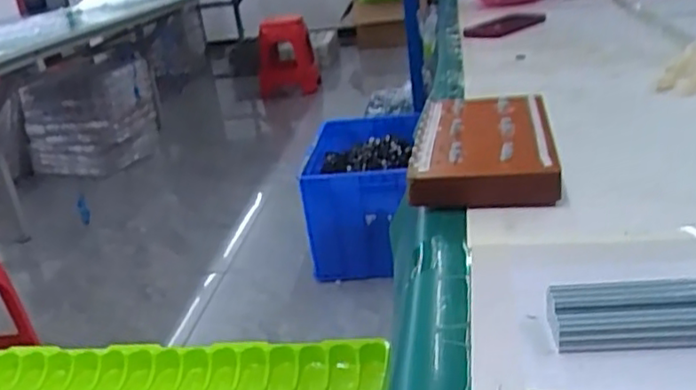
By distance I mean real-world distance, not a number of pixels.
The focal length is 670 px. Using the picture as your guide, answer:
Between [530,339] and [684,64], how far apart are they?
0.59 meters

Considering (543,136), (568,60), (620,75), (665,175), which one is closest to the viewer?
(665,175)

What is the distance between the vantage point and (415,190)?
527 mm

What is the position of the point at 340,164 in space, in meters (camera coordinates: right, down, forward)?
(-0.028, -0.113, 2.491)

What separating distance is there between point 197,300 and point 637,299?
2141 millimetres

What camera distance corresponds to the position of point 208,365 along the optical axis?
0.72 metres

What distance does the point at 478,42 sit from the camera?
1289 millimetres

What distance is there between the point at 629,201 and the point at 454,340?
207 millimetres

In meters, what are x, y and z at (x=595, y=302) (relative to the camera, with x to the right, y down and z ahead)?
(0.132, 0.058, 0.360)

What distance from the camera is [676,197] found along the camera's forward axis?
0.50m

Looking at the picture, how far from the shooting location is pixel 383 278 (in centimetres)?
219.7

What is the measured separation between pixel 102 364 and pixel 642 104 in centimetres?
65.0

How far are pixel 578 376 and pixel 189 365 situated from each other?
0.49 m

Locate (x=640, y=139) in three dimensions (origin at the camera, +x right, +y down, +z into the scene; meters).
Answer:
(0.265, -0.050, 0.609)

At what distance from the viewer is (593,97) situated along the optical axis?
0.76 meters

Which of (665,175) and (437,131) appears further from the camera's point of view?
(437,131)

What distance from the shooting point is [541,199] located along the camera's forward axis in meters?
0.52

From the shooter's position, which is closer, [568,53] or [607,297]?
[607,297]

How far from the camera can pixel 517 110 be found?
64.4cm

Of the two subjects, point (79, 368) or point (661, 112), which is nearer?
point (661, 112)

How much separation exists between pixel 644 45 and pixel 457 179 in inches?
23.29

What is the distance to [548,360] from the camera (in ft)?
1.14

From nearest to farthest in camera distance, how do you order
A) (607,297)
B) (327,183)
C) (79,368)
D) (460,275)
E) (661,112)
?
1. (607,297)
2. (460,275)
3. (661,112)
4. (79,368)
5. (327,183)
